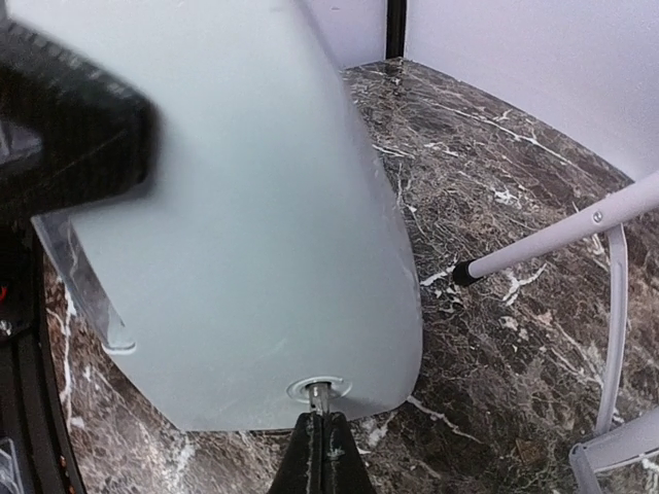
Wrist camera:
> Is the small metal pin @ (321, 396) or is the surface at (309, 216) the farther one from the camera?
The small metal pin @ (321, 396), I'd say.
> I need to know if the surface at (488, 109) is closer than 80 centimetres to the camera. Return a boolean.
True
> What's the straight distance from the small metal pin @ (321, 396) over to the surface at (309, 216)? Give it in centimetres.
Estimated: 6.1 centimetres.
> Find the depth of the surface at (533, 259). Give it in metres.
Its depth is about 0.285 metres.
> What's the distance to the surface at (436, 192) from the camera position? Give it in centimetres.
Roughly 35.1 centimetres from the viewpoint.
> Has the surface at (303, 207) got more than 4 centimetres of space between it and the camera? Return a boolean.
True
